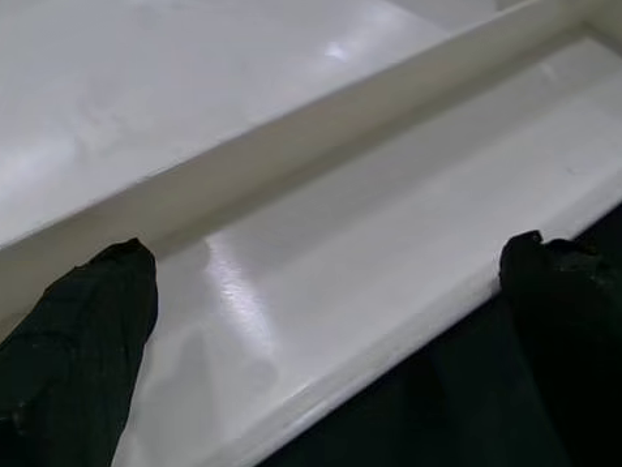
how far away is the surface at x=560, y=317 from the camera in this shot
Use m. around 0.082 m
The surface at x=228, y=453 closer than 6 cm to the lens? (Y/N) N
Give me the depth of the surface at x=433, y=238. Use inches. around 5.4 in
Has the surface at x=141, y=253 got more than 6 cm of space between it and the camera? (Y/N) Y
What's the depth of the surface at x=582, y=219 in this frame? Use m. around 0.142 m
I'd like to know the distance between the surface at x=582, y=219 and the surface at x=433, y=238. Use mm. around 40 mm
